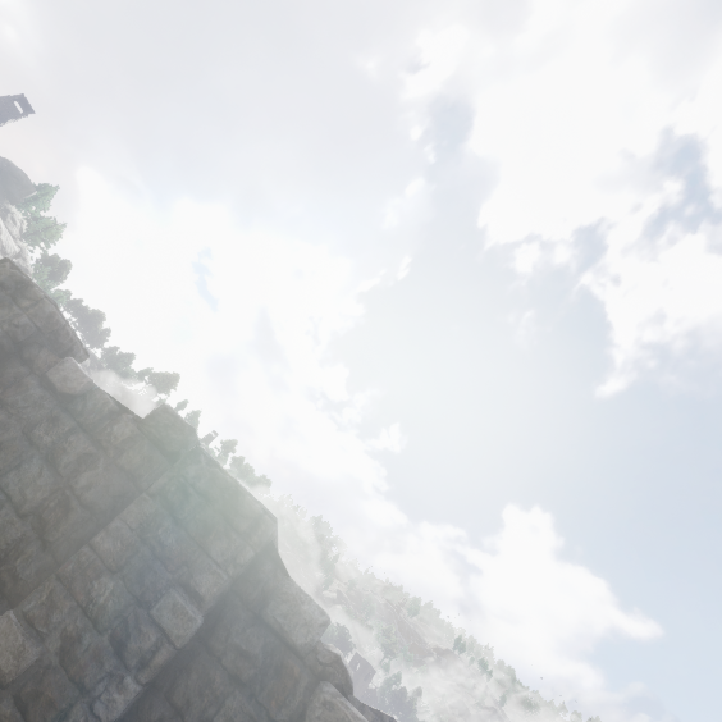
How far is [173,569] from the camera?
386cm

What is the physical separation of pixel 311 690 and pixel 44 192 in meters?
95.8

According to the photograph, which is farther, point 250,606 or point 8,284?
point 8,284

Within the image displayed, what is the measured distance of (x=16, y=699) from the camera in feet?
10.4

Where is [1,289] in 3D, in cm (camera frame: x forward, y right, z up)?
(540, -492, 97)

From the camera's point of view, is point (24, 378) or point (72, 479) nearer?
point (72, 479)

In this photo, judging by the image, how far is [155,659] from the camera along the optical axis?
11.4 feet

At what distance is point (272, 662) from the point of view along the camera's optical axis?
3.90m

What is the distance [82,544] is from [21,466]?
4.08ft

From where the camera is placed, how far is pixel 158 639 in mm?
3543

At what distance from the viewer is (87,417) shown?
4966mm

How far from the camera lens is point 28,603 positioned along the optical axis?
139 inches

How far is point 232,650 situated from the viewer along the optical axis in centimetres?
390

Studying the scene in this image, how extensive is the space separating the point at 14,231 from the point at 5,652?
8151 centimetres

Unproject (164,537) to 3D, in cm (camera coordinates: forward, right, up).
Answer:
(400, -196, -175)

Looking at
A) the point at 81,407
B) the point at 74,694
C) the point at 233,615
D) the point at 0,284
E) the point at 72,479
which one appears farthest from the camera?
the point at 0,284

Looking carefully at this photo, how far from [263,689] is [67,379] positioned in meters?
4.25

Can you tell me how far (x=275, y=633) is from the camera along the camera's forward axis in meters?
4.02

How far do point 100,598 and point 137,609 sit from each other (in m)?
0.36

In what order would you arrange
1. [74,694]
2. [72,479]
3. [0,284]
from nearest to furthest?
[74,694] < [72,479] < [0,284]

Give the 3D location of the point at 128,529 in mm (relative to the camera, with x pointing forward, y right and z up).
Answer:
(3986, -2320, -1672)

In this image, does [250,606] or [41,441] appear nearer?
[250,606]

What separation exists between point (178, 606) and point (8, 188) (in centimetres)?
8748
